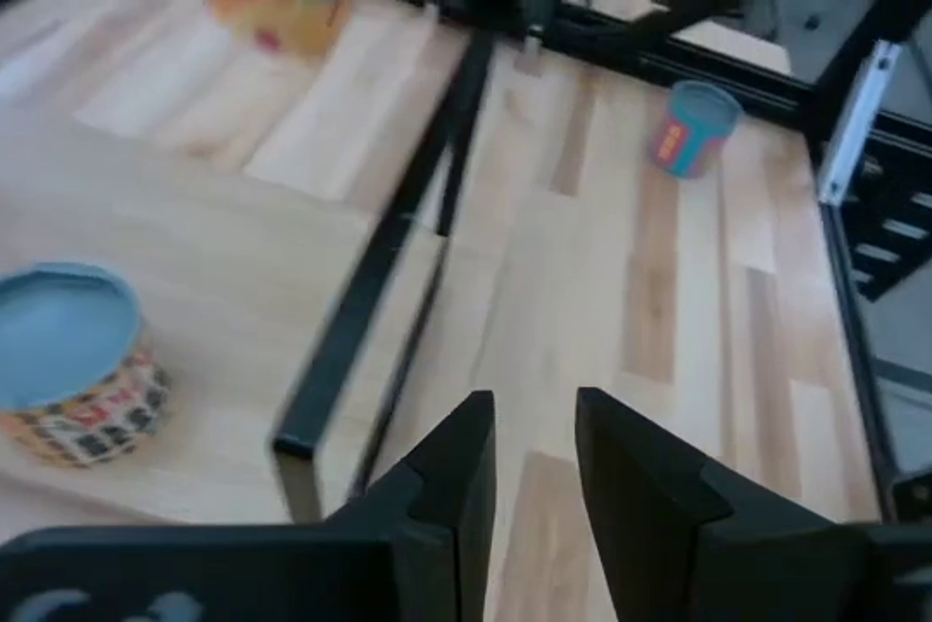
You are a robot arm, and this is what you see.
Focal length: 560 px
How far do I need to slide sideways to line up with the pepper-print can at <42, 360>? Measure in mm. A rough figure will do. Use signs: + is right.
-175
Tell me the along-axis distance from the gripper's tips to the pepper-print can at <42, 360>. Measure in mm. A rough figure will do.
91
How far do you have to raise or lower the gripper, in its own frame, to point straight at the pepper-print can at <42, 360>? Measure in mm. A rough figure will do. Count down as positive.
30
